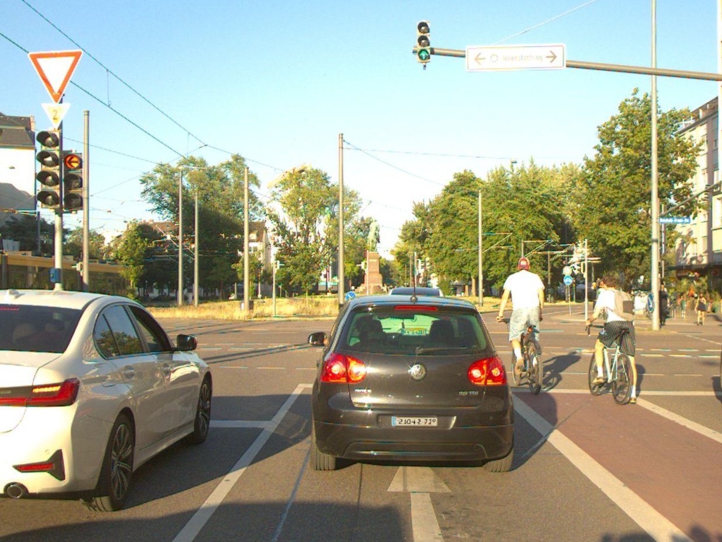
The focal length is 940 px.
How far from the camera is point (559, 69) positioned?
770 inches

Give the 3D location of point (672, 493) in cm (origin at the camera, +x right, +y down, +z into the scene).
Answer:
(240, 163, 711)

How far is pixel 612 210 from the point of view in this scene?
59974mm

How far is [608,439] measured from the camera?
975 centimetres

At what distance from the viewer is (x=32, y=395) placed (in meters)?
5.71

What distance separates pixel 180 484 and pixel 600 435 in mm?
4753

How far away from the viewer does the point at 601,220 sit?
62.9m

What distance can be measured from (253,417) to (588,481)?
15.4 ft

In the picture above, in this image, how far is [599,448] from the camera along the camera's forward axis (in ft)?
30.1

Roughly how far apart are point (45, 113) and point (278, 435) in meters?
6.50

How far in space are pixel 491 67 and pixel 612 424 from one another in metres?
10.9

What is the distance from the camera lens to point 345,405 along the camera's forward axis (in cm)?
733

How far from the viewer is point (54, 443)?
5695 mm

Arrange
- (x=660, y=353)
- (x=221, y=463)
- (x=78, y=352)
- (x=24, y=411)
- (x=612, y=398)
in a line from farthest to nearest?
1. (x=660, y=353)
2. (x=612, y=398)
3. (x=221, y=463)
4. (x=78, y=352)
5. (x=24, y=411)

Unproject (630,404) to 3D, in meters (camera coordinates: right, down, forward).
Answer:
(3.71, 1.75, 12.75)

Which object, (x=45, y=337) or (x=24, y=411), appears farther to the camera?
(x=45, y=337)

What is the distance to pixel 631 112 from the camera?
58.5 metres

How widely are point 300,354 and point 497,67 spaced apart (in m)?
7.30

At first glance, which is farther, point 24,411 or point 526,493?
point 526,493

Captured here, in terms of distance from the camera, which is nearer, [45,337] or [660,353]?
[45,337]

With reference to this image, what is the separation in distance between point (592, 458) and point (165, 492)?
3.89 m

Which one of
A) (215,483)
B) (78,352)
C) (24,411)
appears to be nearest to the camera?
(24,411)

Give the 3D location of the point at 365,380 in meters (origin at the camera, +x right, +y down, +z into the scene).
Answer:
(0.04, 0.82, 7.38)
